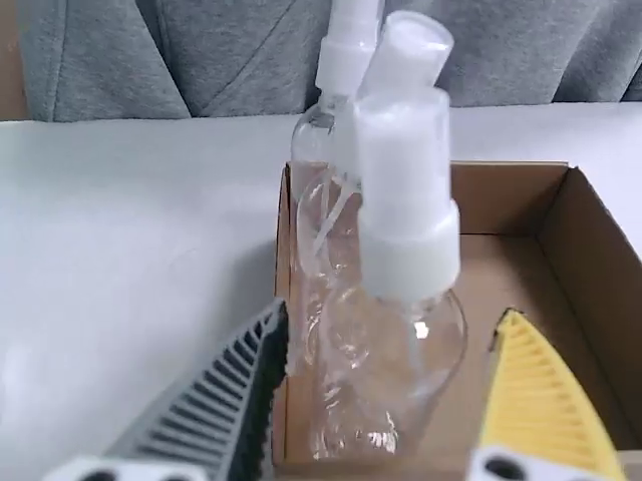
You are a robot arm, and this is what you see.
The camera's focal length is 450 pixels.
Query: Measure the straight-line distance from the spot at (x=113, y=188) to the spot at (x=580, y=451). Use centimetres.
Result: That's roughly 32.4 centimetres.
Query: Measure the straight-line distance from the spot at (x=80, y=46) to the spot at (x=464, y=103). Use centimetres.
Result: That's roughly 31.9 centimetres.
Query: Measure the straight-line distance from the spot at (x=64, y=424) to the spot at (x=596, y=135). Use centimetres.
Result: That's roughly 46.5 centimetres.
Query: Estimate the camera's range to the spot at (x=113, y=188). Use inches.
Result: I'd estimate 12.9 inches.
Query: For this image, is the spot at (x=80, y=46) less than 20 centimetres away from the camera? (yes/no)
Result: No.
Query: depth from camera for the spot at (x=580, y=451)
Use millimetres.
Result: Approximately 79 millimetres.
